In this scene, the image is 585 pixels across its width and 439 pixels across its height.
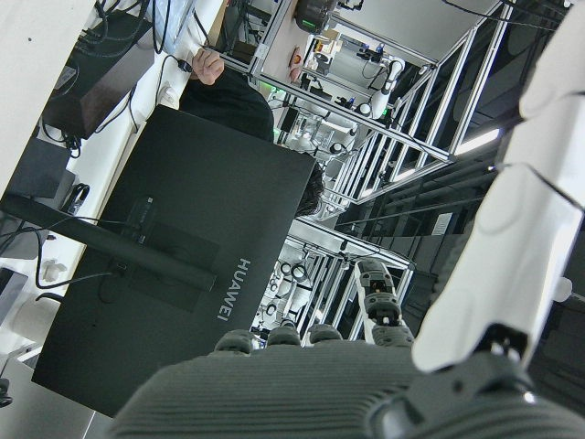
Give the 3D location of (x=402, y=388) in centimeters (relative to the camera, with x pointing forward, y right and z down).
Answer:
(10.2, 2.6, 4.0)

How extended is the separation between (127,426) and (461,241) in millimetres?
86

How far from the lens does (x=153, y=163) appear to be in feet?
2.50

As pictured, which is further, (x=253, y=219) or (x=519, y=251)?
(x=253, y=219)

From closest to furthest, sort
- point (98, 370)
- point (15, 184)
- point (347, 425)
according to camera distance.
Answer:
point (347, 425)
point (15, 184)
point (98, 370)

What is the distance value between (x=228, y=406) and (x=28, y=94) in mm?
500

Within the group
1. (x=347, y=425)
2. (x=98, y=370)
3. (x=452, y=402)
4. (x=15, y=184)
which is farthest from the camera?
(x=98, y=370)

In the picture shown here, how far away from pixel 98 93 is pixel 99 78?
0.03 meters

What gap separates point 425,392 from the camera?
0.09 metres

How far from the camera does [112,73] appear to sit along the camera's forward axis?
64.9cm

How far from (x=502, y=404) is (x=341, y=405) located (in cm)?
4.5

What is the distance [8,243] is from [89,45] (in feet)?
1.07

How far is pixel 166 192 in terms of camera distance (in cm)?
74.8

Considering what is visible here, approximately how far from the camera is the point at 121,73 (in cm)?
67.6

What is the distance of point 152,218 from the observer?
739 mm

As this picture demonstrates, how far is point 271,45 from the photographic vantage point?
226.7 centimetres

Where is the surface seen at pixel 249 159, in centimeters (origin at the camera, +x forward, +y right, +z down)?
(75.8, -8.0, -11.2)

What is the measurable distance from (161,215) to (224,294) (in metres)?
0.18

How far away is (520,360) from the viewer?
0.09 metres

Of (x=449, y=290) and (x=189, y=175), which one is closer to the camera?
(x=449, y=290)

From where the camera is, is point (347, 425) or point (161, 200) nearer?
point (347, 425)

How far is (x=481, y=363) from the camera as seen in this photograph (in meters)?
0.08

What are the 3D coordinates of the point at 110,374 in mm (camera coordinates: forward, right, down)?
(699, -303, 251)
